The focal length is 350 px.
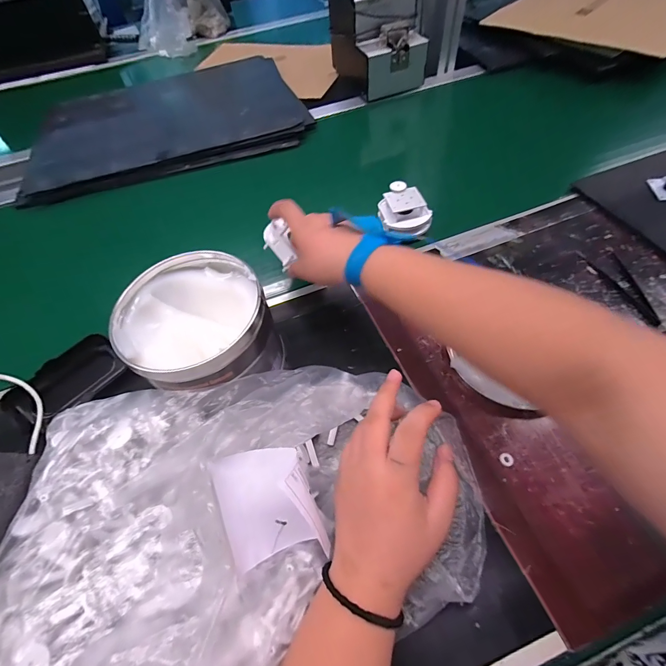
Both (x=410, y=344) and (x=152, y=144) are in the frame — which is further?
(x=152, y=144)

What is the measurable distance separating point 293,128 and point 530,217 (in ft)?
1.400

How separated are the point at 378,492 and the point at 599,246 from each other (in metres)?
0.417

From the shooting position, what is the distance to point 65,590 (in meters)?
0.224

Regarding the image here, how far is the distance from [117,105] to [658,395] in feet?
3.246

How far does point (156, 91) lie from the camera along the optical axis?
792 millimetres

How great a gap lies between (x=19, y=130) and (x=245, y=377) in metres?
1.234

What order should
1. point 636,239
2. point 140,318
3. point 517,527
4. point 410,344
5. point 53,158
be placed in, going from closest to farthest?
1. point 517,527
2. point 140,318
3. point 410,344
4. point 636,239
5. point 53,158

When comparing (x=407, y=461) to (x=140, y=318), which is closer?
(x=407, y=461)

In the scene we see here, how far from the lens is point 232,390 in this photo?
29.8 centimetres

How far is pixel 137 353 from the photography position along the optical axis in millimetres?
303

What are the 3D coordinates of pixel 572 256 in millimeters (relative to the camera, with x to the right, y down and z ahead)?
(288, -92, 424)

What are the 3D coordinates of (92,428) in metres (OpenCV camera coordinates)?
(-0.193, 0.076, 0.283)

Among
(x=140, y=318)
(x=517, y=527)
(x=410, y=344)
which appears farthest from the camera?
(x=410, y=344)

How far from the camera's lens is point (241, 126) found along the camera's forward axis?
640 mm

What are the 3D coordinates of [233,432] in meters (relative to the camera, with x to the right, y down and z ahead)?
(-0.070, 0.070, 0.247)

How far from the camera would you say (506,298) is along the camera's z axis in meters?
0.232

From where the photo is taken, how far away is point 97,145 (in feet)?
2.082

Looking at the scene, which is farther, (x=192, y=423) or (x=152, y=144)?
(x=152, y=144)

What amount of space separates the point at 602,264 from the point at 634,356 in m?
0.280

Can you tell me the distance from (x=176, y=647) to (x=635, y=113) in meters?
1.018

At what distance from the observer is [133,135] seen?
659mm

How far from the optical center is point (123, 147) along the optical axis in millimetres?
632
